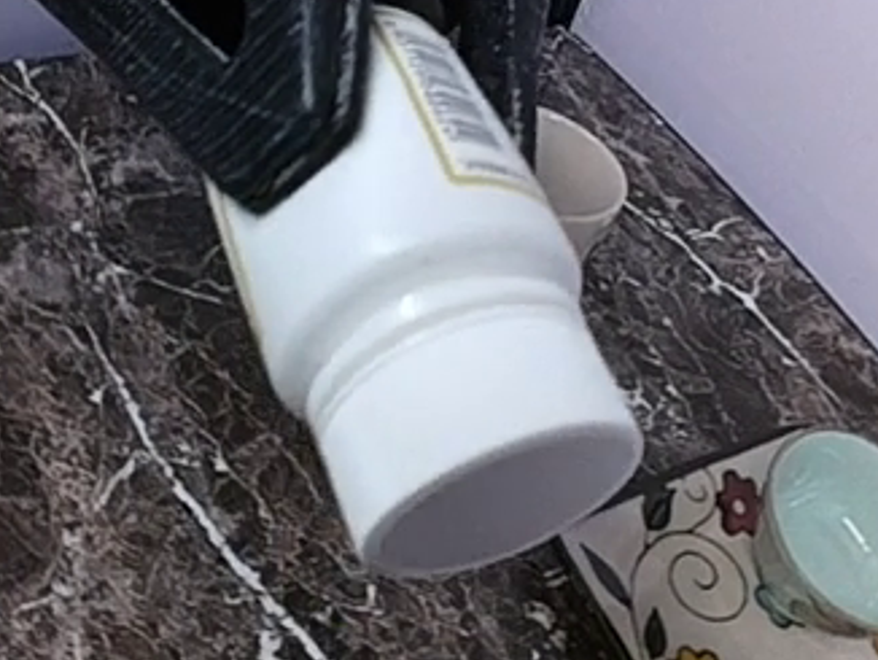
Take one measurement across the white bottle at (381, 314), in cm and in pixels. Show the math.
True size ≈ 3.1 cm
Endpoints: (270, 371), (559, 226)
Size in pixels = √((559 - 270)² + (371 - 226)²) = 323 px
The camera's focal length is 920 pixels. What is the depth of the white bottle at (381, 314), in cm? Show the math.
Distance from the camera = focal length · true size / size in pixels = 920 · 3.1 / 323 = 8.8 cm
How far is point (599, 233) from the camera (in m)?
0.414
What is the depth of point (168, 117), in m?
0.101
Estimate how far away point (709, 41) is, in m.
0.746
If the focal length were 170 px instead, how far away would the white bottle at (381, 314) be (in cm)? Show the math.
Distance from the camera = focal length · true size / size in pixels = 170 · 3.1 / 323 = 1.6 cm
